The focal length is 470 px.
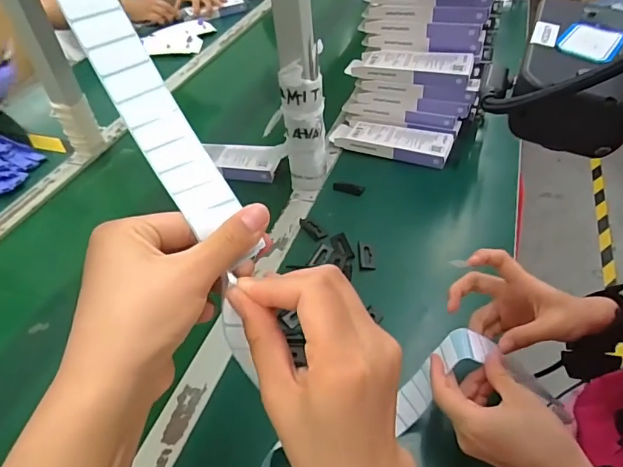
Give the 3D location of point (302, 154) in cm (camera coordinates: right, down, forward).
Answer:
(-1.3, -12.1, 72.0)

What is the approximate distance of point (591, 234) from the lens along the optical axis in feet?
5.401

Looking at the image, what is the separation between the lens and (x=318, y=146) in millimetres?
705

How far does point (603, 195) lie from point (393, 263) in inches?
62.33

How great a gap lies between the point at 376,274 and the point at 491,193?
0.261 metres

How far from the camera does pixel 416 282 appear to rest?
0.604m

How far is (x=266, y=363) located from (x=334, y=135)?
650mm

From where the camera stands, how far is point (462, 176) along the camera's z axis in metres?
0.749

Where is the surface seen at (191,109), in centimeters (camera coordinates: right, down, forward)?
(-42.9, -44.5, 170.6)

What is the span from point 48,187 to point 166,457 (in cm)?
55.8

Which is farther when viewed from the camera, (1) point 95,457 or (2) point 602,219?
(2) point 602,219

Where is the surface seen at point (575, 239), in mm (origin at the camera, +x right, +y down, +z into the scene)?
(960, 21, 1663)

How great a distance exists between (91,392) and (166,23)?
1.358 meters

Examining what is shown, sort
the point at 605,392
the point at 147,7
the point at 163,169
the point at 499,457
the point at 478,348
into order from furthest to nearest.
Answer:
the point at 147,7
the point at 605,392
the point at 478,348
the point at 499,457
the point at 163,169

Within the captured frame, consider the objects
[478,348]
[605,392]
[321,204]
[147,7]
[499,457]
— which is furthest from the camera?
[147,7]

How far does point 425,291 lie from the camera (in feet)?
1.947

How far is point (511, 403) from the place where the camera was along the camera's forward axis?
14.52 inches

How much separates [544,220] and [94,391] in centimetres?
189.0

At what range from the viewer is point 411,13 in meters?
0.771

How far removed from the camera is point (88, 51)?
0.275 m

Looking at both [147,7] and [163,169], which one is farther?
[147,7]

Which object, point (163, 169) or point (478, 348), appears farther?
point (478, 348)

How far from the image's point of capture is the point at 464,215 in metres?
0.690
